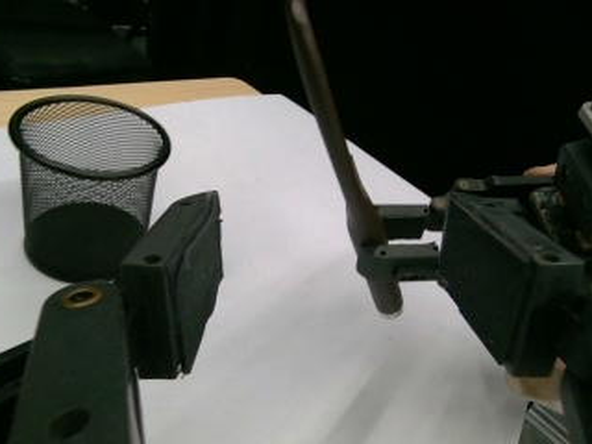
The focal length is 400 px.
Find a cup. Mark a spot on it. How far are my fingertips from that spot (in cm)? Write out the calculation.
Where the fingertips would meet: pixel (342, 229), depth: about 11.2 cm
Cup: pixel (93, 145), depth: about 29.5 cm
Forward = object depth - fingertip depth = 29.5 - 11.2 = 18.3 cm
Right of the fingertips: about -16.7 cm
Down from the fingertips: about -5.9 cm
Total distance = sqrt(forward^2 + right^2 + down^2) = sqrt(18.3^2 + (-16.7)^2 + (-5.9)^2) = 25.5 cm
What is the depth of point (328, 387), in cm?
28.8
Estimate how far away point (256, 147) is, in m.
0.506
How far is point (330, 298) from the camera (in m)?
0.355
